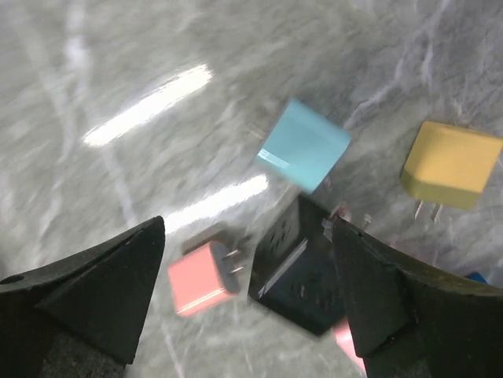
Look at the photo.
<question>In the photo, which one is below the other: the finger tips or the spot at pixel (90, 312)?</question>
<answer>The spot at pixel (90, 312).</answer>
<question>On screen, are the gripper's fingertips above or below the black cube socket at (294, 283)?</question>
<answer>Above.</answer>
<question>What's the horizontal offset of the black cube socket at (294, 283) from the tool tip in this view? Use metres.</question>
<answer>Right: 0.027 metres.</answer>
